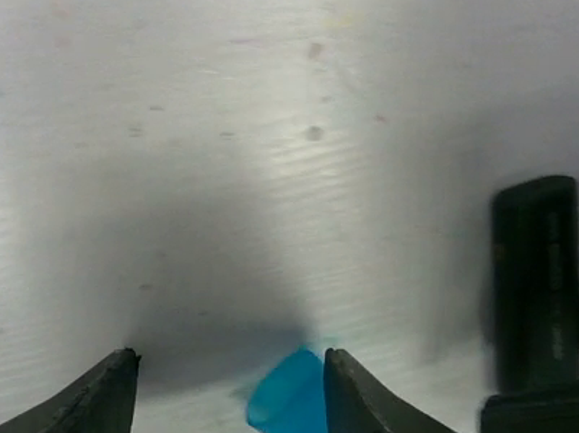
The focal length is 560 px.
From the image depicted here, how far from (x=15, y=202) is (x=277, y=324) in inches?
2.91

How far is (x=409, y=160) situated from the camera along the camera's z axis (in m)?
0.149

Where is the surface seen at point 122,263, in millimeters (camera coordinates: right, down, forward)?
(-41, 12, 137)

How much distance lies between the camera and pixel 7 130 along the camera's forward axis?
12.1cm

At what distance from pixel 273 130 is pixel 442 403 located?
108 mm

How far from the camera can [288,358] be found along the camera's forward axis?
0.160m

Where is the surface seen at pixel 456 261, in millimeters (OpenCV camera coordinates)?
(48, 13, 164)

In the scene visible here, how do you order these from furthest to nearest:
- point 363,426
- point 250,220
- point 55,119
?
point 250,220
point 55,119
point 363,426

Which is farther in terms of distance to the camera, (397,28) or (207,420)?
(207,420)

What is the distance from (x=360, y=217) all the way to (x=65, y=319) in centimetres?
8.0

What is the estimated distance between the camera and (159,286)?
5.60 inches

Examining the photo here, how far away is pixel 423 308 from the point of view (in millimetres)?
167

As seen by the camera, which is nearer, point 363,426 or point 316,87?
point 363,426

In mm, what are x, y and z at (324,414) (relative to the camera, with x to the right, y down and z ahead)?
(10, 57, 157)

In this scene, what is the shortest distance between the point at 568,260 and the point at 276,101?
92 millimetres

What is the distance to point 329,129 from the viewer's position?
140mm

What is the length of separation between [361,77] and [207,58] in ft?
0.121

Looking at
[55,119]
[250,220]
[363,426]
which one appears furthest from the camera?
[250,220]

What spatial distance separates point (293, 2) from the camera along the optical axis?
0.421 ft

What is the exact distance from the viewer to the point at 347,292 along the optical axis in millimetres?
158

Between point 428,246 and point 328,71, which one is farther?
point 428,246

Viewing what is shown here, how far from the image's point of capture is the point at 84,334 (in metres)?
0.141

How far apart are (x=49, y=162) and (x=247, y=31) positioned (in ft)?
0.173
